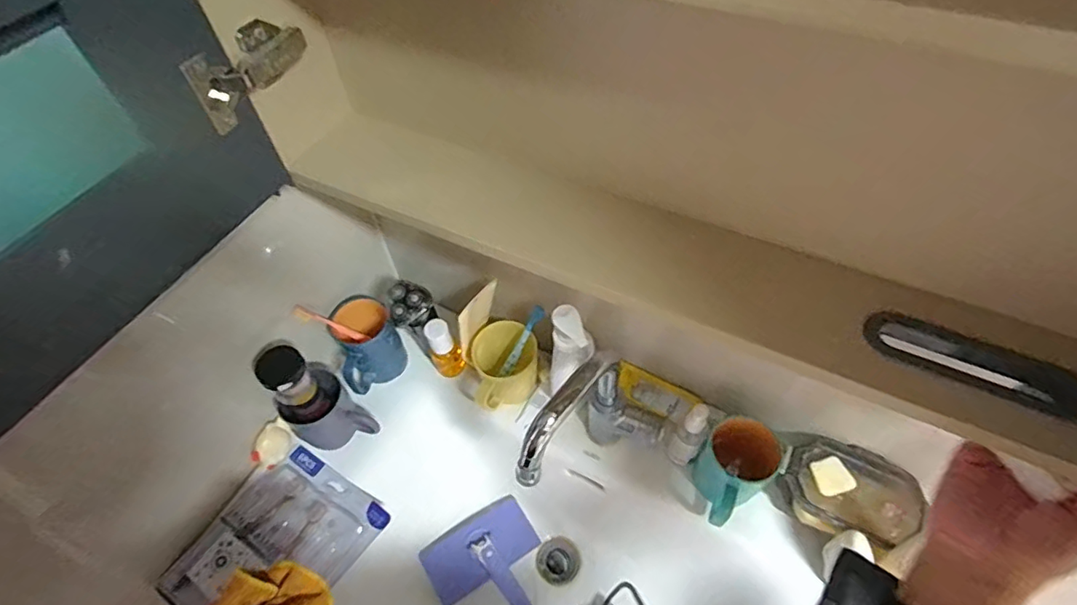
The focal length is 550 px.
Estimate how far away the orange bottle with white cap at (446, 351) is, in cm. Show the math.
Opposite edges: (427, 321), (457, 376)
Physical size ≈ 8.8 cm
Size in pixels = √((457 - 427)² + (376 - 321)²) = 63 px
Depth = focal length × physical size / size in pixels = 550 × 8.8 / 63 = 76.8 cm
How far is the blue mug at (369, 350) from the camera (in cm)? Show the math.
Opposite edges: (345, 298), (386, 383)
Physical size ≈ 13.5 cm
Size in pixels = √((386 - 345)² + (383 - 298)²) = 94 px
Depth = focal length × physical size / size in pixels = 550 × 13.5 / 94 = 79.0 cm
